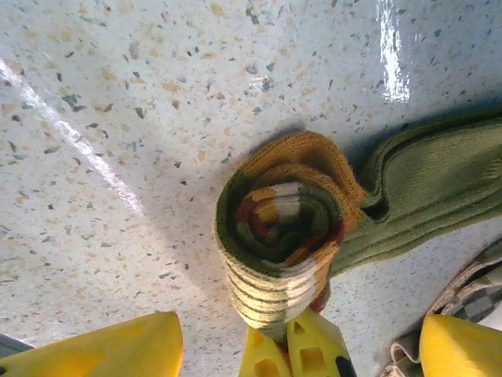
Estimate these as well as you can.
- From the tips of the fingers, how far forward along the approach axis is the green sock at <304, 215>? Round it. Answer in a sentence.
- The remaining forward travel before the fingers are even with the green sock at <304, 215> is 0.04 m.
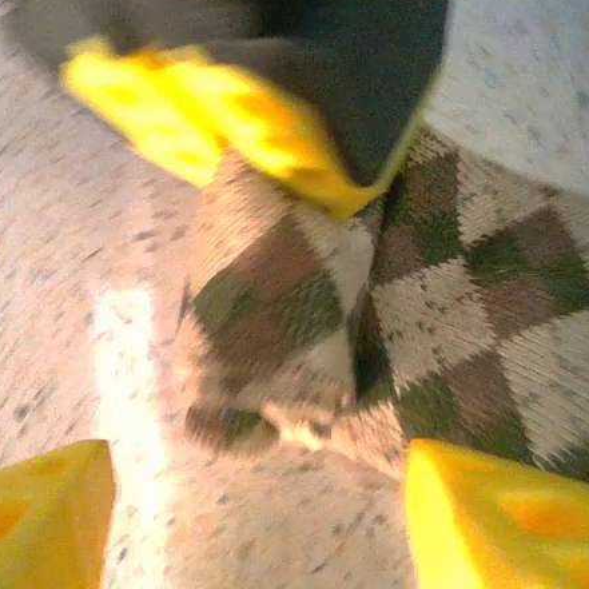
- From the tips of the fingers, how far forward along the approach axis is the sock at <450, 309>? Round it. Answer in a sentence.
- The remaining forward travel before the fingers are even with the sock at <450, 309> is 0.04 m.
